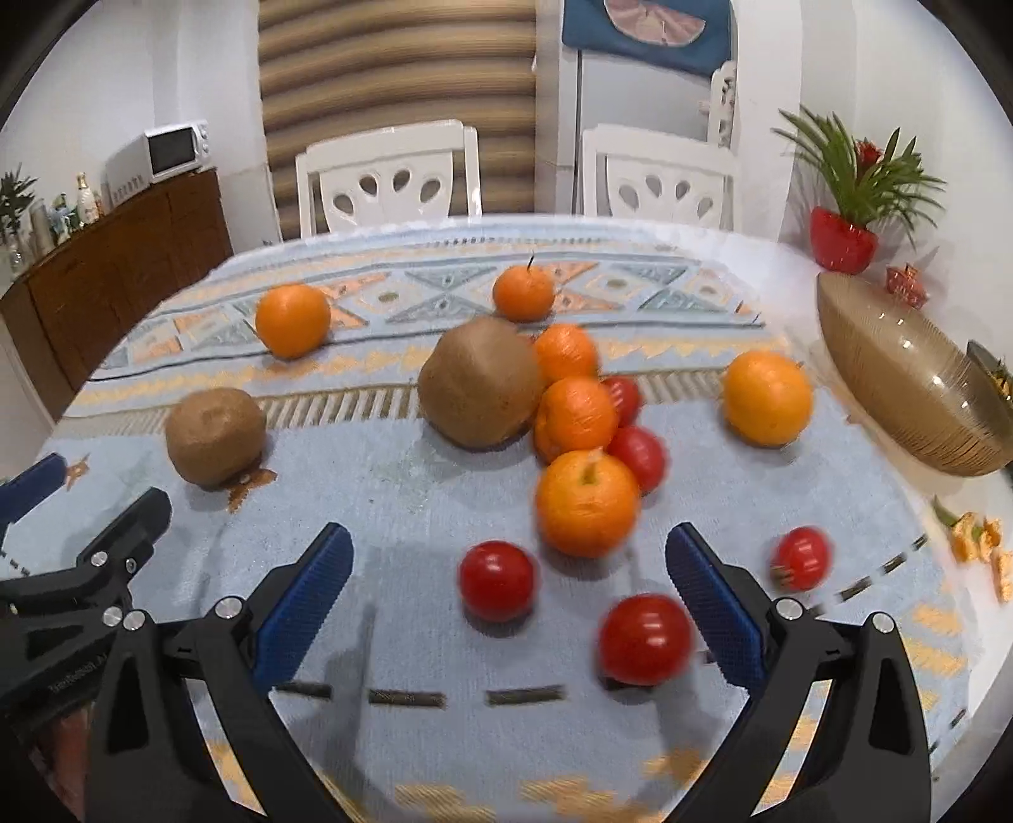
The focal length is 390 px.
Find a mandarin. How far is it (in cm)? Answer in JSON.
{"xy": [589, 496], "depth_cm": 13.2}
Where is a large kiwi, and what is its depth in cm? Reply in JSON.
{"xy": [480, 381], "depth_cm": 16.8}
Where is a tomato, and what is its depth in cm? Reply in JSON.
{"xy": [645, 638], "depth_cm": 9.8}
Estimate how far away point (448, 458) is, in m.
0.189
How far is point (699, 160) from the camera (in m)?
0.601
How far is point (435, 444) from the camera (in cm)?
19.6
